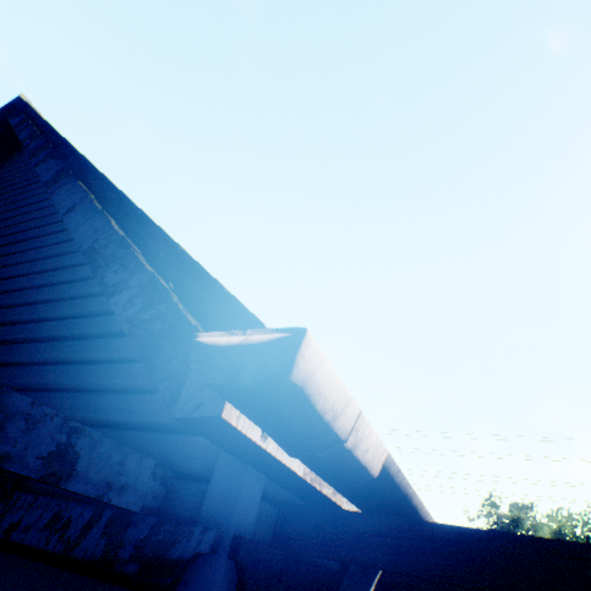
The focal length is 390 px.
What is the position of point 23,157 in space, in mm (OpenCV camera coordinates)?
(-3741, -1868, 5791)

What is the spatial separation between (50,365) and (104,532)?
120 centimetres

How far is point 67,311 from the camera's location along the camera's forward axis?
8.16ft

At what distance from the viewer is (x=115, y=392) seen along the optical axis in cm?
182

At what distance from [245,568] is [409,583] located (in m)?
1.07

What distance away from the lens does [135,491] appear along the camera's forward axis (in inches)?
48.4

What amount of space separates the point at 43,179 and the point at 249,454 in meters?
2.81

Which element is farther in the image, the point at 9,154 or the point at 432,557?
the point at 9,154

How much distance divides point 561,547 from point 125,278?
1724 millimetres

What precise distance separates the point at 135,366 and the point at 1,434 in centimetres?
95

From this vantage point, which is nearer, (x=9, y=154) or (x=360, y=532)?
(x=360, y=532)

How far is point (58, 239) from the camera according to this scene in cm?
332

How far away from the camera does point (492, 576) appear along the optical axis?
105cm

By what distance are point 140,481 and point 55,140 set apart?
118 inches

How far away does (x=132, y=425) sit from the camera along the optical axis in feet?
5.37

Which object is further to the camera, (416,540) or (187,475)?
(187,475)

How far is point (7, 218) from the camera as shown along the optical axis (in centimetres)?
425

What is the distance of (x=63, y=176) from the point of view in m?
2.85

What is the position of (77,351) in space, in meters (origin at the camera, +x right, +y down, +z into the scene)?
(-1.17, 0.32, 2.16)

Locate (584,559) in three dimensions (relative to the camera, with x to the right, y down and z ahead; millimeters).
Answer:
(804, 738, 993)

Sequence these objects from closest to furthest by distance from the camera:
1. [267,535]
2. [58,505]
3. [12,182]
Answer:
[267,535] < [58,505] < [12,182]

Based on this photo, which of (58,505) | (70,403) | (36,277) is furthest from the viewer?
(36,277)

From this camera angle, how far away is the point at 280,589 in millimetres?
1302
